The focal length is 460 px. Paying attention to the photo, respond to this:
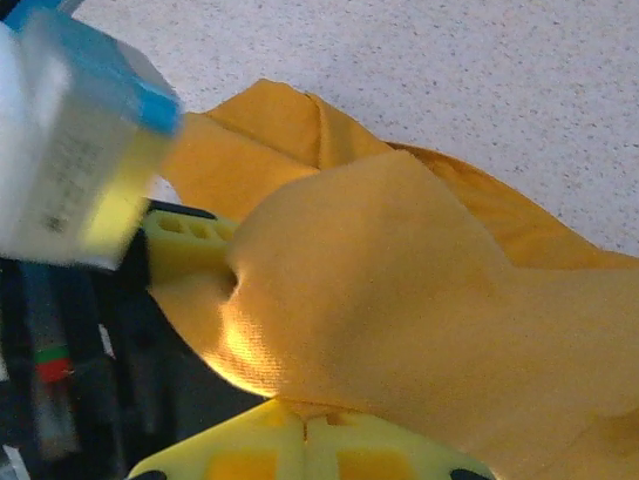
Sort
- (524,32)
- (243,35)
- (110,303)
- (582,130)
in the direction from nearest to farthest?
(110,303) → (582,130) → (524,32) → (243,35)

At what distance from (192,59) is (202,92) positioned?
47mm

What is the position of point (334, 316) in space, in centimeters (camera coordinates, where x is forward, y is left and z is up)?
(9.9, -0.3, -1.6)

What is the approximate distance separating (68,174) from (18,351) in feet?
0.16

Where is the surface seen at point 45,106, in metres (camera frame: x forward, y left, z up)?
(0.077, 0.047, 0.023)

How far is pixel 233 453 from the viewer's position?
70 mm

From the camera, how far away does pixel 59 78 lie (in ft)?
0.24

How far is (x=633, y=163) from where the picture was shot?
1.179ft

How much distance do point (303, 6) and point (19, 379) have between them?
0.47m

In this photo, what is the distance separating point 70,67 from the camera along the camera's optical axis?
75 mm

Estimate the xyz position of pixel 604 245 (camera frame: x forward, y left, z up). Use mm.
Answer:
(340, -207, -4)

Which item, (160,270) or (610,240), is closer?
(160,270)

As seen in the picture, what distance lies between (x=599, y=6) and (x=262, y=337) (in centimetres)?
47.1

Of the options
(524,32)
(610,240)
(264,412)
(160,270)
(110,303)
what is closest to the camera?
(264,412)

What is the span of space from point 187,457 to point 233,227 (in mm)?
117

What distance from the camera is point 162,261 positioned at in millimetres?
144

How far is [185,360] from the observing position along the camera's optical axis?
4.68 inches

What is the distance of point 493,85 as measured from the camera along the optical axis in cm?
40.5

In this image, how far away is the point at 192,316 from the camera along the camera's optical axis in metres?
0.12

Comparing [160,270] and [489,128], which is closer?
[160,270]

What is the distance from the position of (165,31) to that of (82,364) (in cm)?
48.3

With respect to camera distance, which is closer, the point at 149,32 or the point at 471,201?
the point at 471,201

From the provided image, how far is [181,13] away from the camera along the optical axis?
0.50 metres
